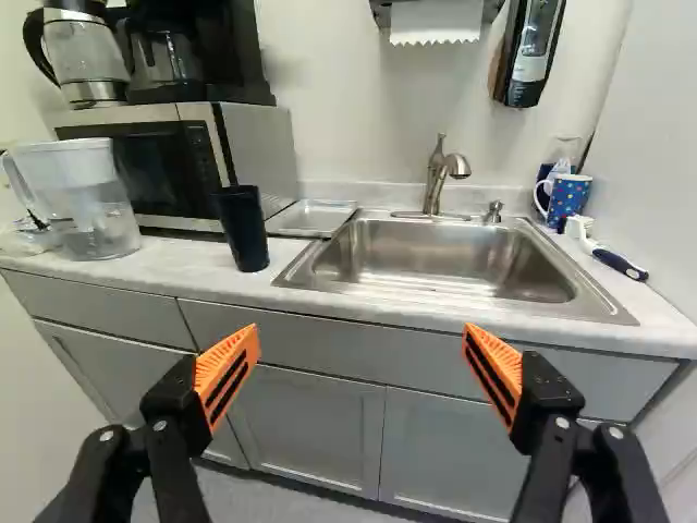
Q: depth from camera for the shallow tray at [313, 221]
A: The camera sees the shallow tray at [313, 221] at a depth of 32.6in.
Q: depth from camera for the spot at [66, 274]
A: The camera sees the spot at [66, 274] at a depth of 22.9in.
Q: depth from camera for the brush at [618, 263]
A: The camera sees the brush at [618, 263] at a depth of 20.8in.
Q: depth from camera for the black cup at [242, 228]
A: The camera sees the black cup at [242, 228] at a depth of 19.9in.
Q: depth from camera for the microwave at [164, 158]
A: The camera sees the microwave at [164, 158] at a depth of 23.9in.
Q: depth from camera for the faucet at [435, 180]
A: The camera sees the faucet at [435, 180] at a depth of 31.0in.
